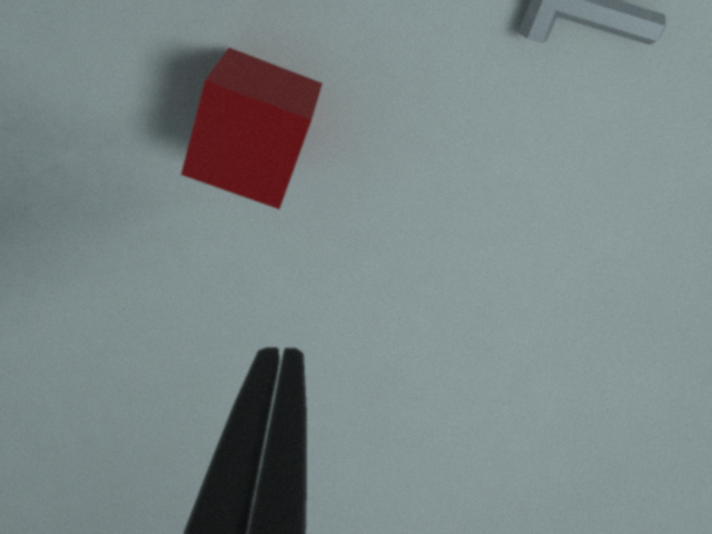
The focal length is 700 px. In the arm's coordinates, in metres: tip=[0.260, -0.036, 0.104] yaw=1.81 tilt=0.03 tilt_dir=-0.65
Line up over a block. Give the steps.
Block: pixel (250, 127)
Where the gripper would land: (324, 161)
Gap right in the picture ≈ -0.016 m
Gap up in the picture ≈ 0.021 m
Picture right, in the arm's axes = (cos(yaw), sin(yaw)) = (cos(1.81), sin(1.81)) = (-0.237, 0.972)
Picture up, in the arm's axes = (-sin(yaw), cos(yaw)) = (-0.972, -0.237)
Move = gap right × picture right + gap up × picture up = -0.016 × (-0.237, 0.972) + 0.021 × (-0.972, -0.237) = (-0.017, -0.021) m
Target = tip + move = (0.260, -0.036) + (-0.017, -0.021) = (0.243, -0.057) m
Length of the move = √((-0.017)² + (-0.021)²) = 0.027 m
Already lined up (within 0.02 m)? 0.027 ≥ 0.02, so no
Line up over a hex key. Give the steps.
Hex key: pixel (593, 17)
Where the gripper would land: (324, 161)
Gap right in the picture ≈ 0.071 m
Gap up in the picture ≈ 0.047 m
Picture right, in the arm's axes = (cos(yaw), sin(yaw)) = (cos(1.81), sin(1.81)) = (-0.237, 0.972)
Picture up, in the arm's axes = (-sin(yaw), cos(yaw)) = (-0.972, -0.237)
Move = gap right × picture right + gap up × picture up = 0.071 × (-0.237, 0.972) + 0.047 × (-0.972, -0.237) = (-0.063, 0.058) m
Target = tip + move = (0.260, -0.036) + (-0.063, 0.058) = (0.197, 0.022) m
Length of the move = √((-0.063)² + 0.058²) = 0.086 m
Already lined up (within 0.02 m)? 0.086 ≥ 0.02, so no
